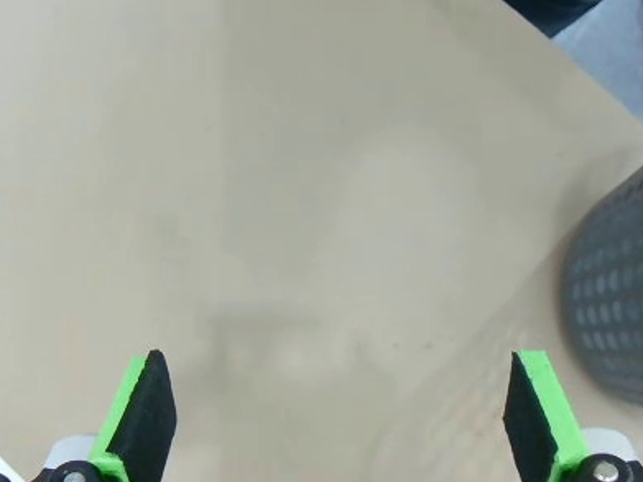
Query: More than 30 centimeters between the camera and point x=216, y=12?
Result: yes
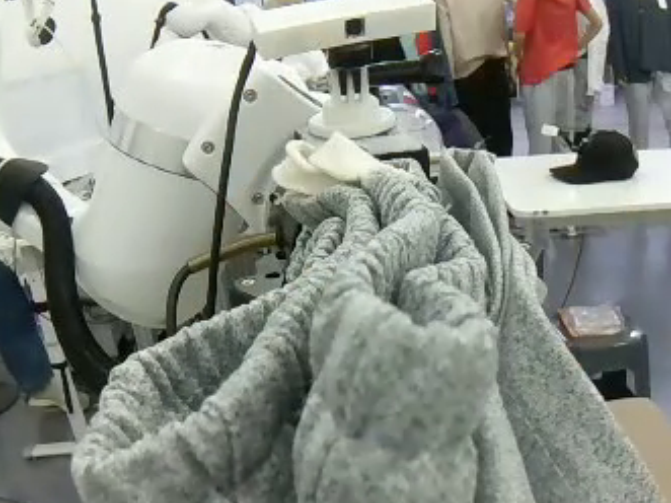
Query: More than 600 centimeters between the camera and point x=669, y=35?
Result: no
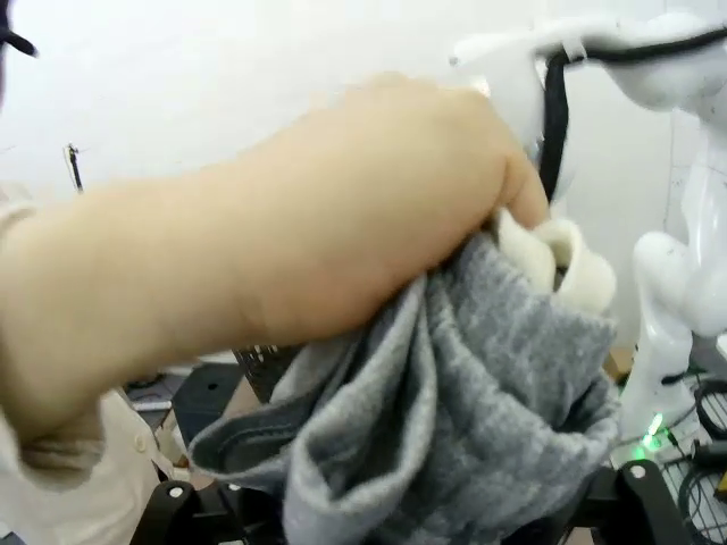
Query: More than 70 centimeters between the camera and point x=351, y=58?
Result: yes
